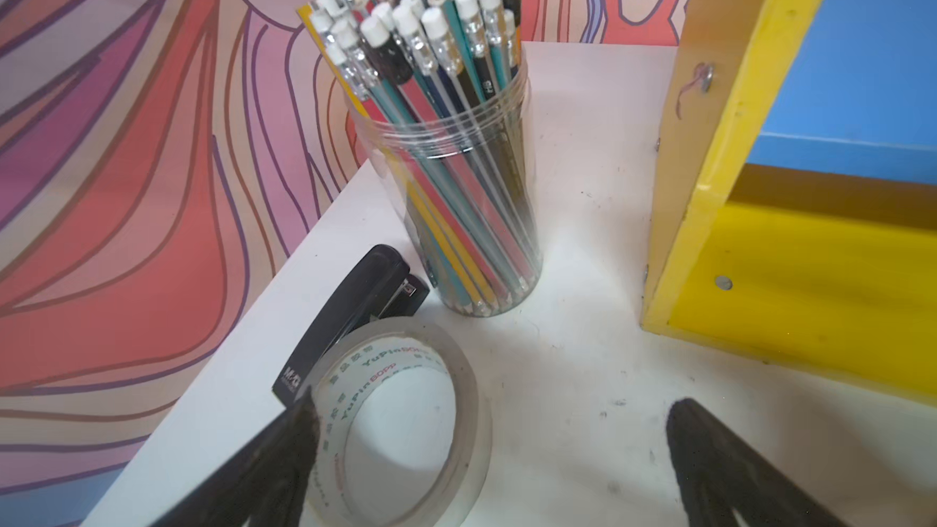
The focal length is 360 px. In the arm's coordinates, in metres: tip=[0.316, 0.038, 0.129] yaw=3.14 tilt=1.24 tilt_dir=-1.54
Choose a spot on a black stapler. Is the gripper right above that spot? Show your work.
Black stapler: at (353, 312)
Spot straight below the gripper: (516, 496)
Gap right in the image ≈ -0.090 m
Gap up in the image ≈ 0.080 m
Image right, in the arm's axes = (cos(yaw), sin(yaw)) = (cos(3.14), sin(3.14)) = (-1.000, 0.002)
Image up, in the arm's axes = (-sin(yaw), cos(yaw)) = (-0.002, -1.000)
Move = gap right × image right + gap up × image up = -0.090 × (-1.000, 0.002) + 0.080 × (-0.002, -1.000) = (0.090, -0.080) m
New position = tip + move = (0.316, 0.038) + (0.090, -0.080) = (0.406, -0.042) m
Distance to move = √(0.090² + (-0.080)²) = 0.120 m
Lined up (within 0.02 m)? 0.120 ≥ 0.02, so no
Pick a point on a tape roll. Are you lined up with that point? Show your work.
Tape roll: at (403, 432)
Spot straight below the gripper: (516, 496)
Gap right in the image ≈ -0.064 m
Gap up in the image ≈ 0.030 m
Image right, in the arm's axes = (cos(yaw), sin(yaw)) = (cos(3.14), sin(3.14)) = (-1.000, 0.002)
Image up, in the arm's axes = (-sin(yaw), cos(yaw)) = (-0.002, -1.000)
Move = gap right × image right + gap up × image up = -0.064 × (-1.000, 0.002) + 0.030 × (-0.002, -1.000) = (0.064, -0.030) m
New position = tip + move = (0.316, 0.038) + (0.064, -0.030) = (0.380, 0.008) m
Distance to move = √(0.064² + (-0.030)²) = 0.071 m
Lined up (within 0.02 m)? 0.071 ≥ 0.02, so no
